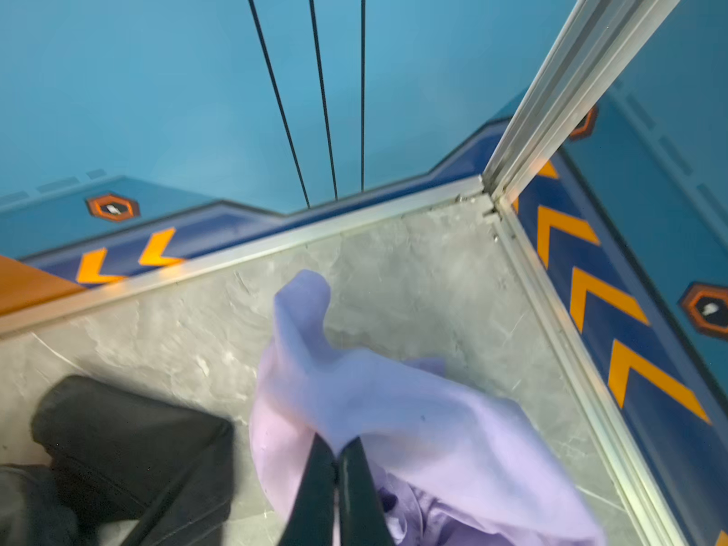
Please compute the straight-line distance between the spot at pixel [305, 134] and the spot at pixel [128, 410]. (in millimetres) Leave out the unit.
335
Is the spot at pixel [110, 159] or the spot at pixel [538, 226] the nearer one?
spot at pixel [110, 159]
Estimate the distance from the camera to the spot at pixel [128, 410]. (in millimetres) Leave out the unit.
319
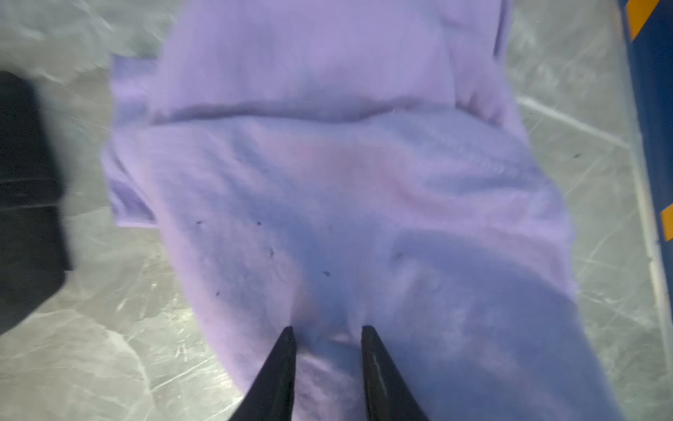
Please compute the straight-line distance between the spot at pixel [151, 247] and the spot at pixel [297, 387]. (in millimetres) Leave out the unit.
135
Is the spot at pixel [158, 359] or the spot at pixel [517, 25] the nearer one?
spot at pixel [517, 25]
Estimate the distance from the camera to the spot at pixel [94, 221]. (in millimetres) Leave out the unit.
160
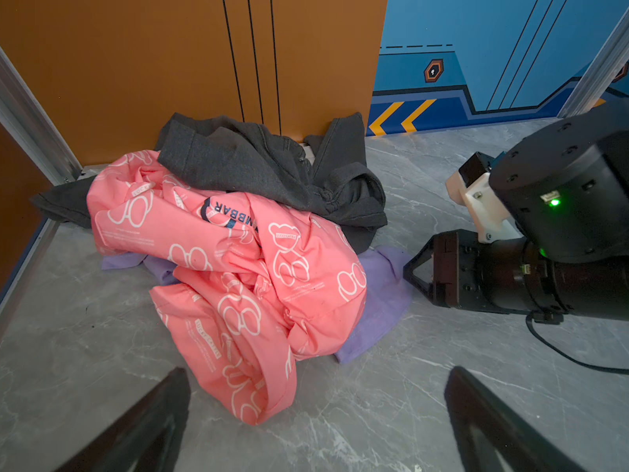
Please compute the straight-line distance between the spot at pixel [457, 312] and the spot at pixel [407, 32]. (in millimetres) Leave out the unit.
481
Is the spot at pixel [122, 48] or the spot at pixel [368, 93] the nearer one?
spot at pixel [122, 48]
Estimate the distance from the camera to the spot at pixel [403, 181]. (in millimetres) Leave out the unit.
498
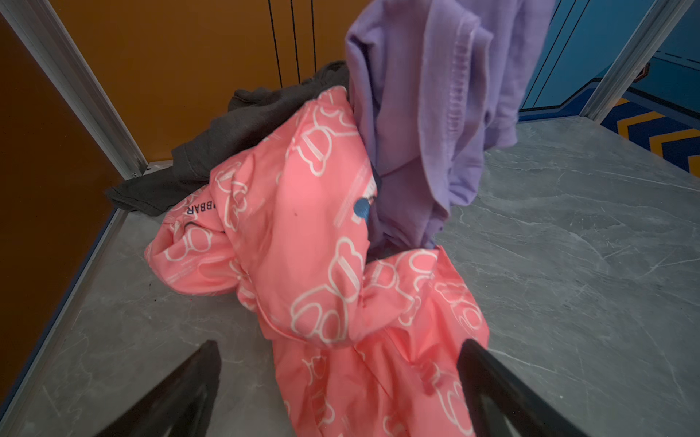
Please compute the straight-line distance between the spot at pixel [313, 203] and the spot at pixel [502, 328]. (in millimetres) Leave out the unit.
305
Is the spot at pixel [60, 29] or the spot at pixel [371, 177] the nearer one?
spot at pixel [371, 177]
Estimate the distance from the camera to the spot at pixel [627, 47]. (in millimetres) Leave out the unit.
614
